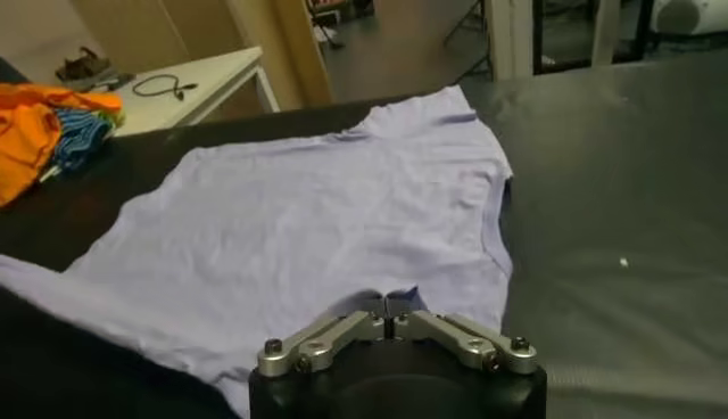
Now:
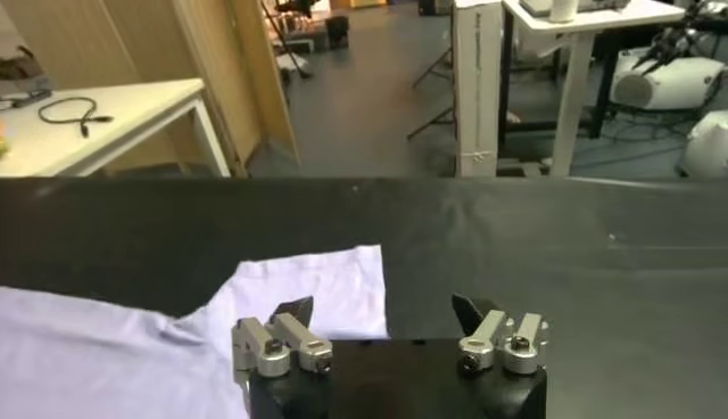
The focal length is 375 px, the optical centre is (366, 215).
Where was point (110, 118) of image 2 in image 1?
[196, 85]
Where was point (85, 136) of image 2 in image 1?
[181, 100]
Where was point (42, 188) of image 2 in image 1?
[169, 135]
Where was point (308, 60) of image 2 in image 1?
[337, 31]
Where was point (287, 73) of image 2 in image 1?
[320, 44]
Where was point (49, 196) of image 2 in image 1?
[178, 138]
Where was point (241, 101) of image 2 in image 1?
[284, 73]
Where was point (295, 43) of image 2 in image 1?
[322, 15]
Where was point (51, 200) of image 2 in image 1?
[181, 140]
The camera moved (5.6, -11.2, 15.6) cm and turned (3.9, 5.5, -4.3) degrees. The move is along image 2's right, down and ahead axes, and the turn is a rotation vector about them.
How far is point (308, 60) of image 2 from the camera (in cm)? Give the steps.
Match in image 1: (337, 31)
Lens distortion: small
With the camera's turn undone = (337, 31) rotated by (-3.9, -5.5, 4.3) degrees = (315, 57)
Shift in x = 315 − 308 = 7 px, too small to triangulate
Depth ≈ 459.4 cm
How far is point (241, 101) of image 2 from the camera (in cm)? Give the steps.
Match in image 1: (284, 73)
Lens distortion: small
With the camera's turn undone = (284, 73) rotated by (-3.9, -5.5, 4.3) degrees = (258, 91)
Shift in x = 258 − 241 = 17 px
Pixels from centre = 258 − 366 = -108 px
Depth = (focal length × move right − pixels from centre × move ahead) ÷ shift = (375 × 5.6 − (-108) × 15.6) ÷ 17 = (2100 − (-1684.8)) ÷ 17 = 3784.8 ÷ 17 = 222.6 cm
